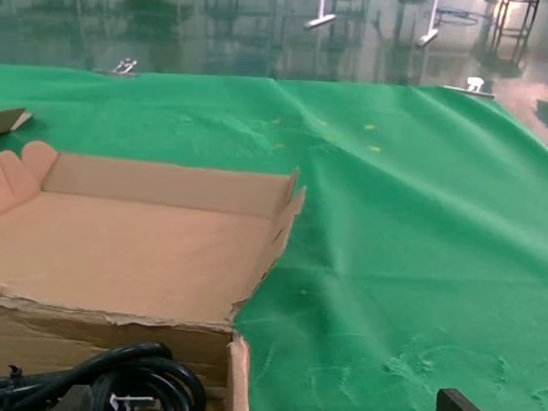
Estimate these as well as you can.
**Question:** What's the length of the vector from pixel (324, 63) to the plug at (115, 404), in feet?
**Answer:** 7.9 ft.

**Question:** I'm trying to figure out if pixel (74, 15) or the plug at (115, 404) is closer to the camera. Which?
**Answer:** The plug at (115, 404).

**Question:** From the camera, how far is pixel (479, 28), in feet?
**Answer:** 9.6 ft.

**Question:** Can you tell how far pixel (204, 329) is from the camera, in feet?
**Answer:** 0.9 ft.

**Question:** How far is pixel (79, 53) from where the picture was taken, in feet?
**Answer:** 8.2 ft.

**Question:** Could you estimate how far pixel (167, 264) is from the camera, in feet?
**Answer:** 1.1 ft.

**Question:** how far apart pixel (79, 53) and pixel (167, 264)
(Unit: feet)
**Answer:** 8.3 ft.

